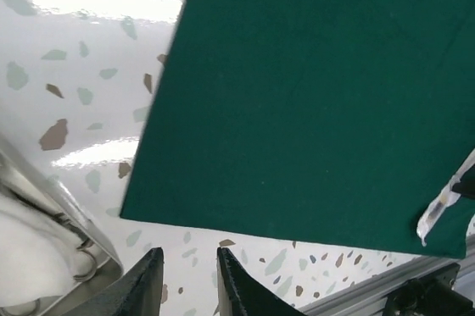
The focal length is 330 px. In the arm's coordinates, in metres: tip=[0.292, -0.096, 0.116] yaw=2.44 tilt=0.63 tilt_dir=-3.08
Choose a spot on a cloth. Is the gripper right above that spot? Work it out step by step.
Cloth: at (6, 254)
Where the gripper would land: (126, 175)
Gap right in the image ≈ -0.078 m
Gap up in the image ≈ -0.020 m
Image right, in the arm's axes = (cos(yaw), sin(yaw)) = (cos(2.44), sin(2.44)) = (-0.764, 0.645)
Image up, in the arm's axes = (-sin(yaw), cos(yaw)) = (-0.645, -0.764)
Move = gap right * image right + gap up * image up = -0.078 * (-0.764, 0.645) + (-0.020) * (-0.645, -0.764) = (0.072, -0.035) m
Target = tip + move = (0.292, -0.096) + (0.072, -0.035) = (0.364, -0.131) m
Distance to move = sqrt(0.072^2 + (-0.035)^2) = 0.080 m
Lined up (within 0.02 m)? 0.080 >= 0.02, so no
